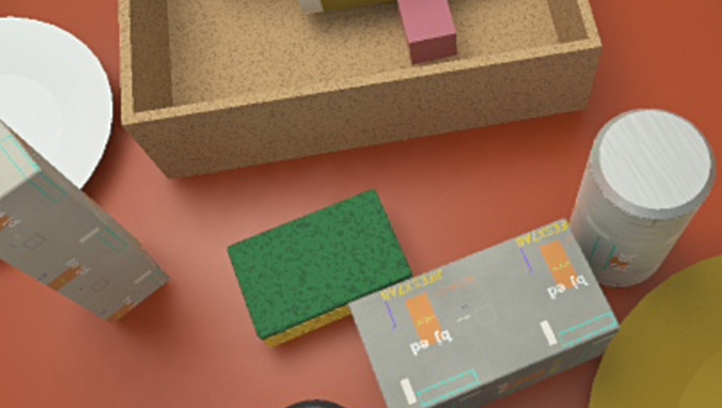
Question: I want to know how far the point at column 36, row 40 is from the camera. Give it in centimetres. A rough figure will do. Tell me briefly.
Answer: Looks like 60 cm.

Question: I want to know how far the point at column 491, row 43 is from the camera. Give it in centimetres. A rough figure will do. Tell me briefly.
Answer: Looks like 56 cm.

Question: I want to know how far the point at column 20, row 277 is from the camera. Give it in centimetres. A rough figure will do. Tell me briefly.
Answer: Looks like 54 cm.

